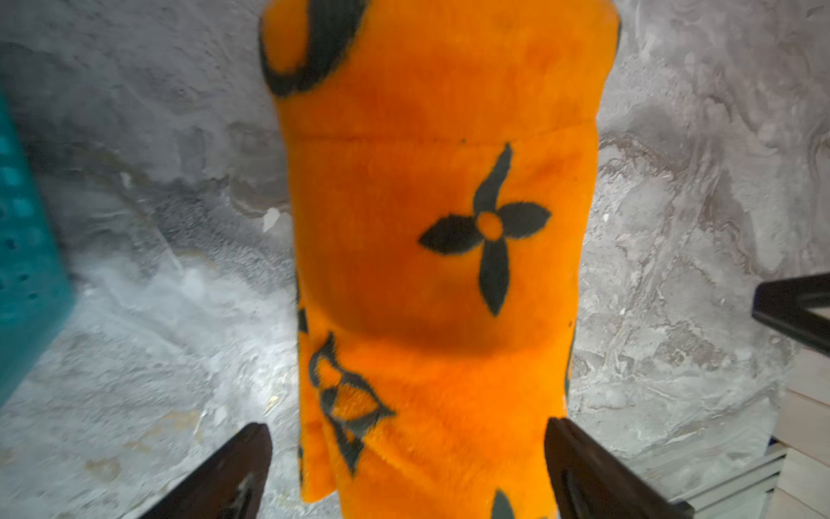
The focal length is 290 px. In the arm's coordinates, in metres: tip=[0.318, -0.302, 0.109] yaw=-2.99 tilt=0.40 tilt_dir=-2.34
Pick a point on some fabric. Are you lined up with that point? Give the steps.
Fabric: pixel (436, 100)
Spot straight below the gripper: (386, 367)
Error right in the picture: about 0.016 m
Error up in the picture: about 0.098 m
Picture right, in the arm's axes = (cos(yaw), sin(yaw)) = (cos(-2.99), sin(-2.99)) = (-0.989, -0.151)
Picture up, in the arm's axes = (-sin(yaw), cos(yaw)) = (0.151, -0.989)
Move = error right * picture right + error up * picture up = 0.016 * (-0.989, -0.151) + 0.098 * (0.151, -0.989) = (-0.001, -0.099) m
Target = tip + move = (0.318, -0.302) + (-0.001, -0.099) = (0.317, -0.401) m
Distance to move = sqrt((-0.001)^2 + (-0.099)^2) = 0.099 m
Lined up (within 0.02 m)? 0.099 >= 0.02, so no
